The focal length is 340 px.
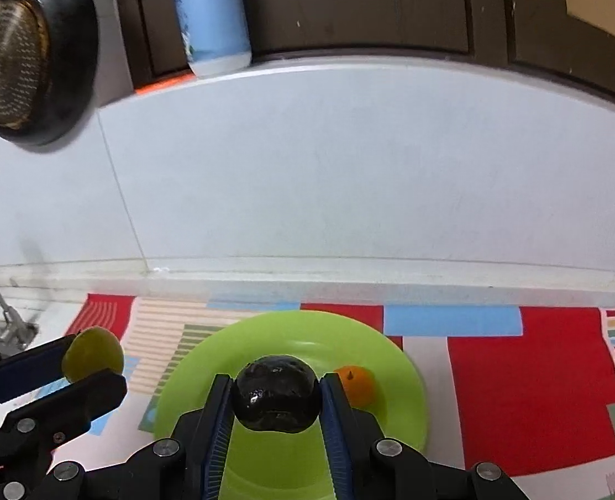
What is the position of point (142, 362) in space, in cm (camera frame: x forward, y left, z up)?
(31.2, 17.2, -11.5)

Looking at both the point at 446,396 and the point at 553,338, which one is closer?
the point at 446,396

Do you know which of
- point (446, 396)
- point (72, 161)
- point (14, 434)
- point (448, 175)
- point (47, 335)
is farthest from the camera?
point (47, 335)

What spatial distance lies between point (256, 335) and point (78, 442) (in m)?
0.208

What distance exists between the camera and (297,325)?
324 mm

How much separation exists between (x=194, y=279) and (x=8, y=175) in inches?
12.45

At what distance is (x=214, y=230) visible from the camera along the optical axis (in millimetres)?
345

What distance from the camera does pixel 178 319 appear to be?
356mm

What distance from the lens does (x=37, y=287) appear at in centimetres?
41.4

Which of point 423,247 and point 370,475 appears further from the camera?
point 423,247

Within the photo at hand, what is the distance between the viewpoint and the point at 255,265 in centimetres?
36.0

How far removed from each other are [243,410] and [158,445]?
37 mm

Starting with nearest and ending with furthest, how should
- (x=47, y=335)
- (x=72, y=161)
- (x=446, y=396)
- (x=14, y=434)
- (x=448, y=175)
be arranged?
(x=14, y=434) < (x=446, y=396) < (x=448, y=175) < (x=72, y=161) < (x=47, y=335)

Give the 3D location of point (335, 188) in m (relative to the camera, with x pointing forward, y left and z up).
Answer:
(0.306, -0.025, 0.056)

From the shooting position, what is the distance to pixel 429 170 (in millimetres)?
283

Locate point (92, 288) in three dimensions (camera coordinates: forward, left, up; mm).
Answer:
(393, 290, -46)

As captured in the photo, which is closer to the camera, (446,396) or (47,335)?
(446,396)

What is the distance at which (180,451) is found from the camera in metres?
0.068

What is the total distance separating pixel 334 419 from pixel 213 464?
0.037 metres

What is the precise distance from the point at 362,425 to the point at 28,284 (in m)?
0.573

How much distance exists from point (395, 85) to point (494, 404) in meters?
0.280

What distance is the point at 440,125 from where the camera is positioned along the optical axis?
0.853ft

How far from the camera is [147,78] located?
32.1cm
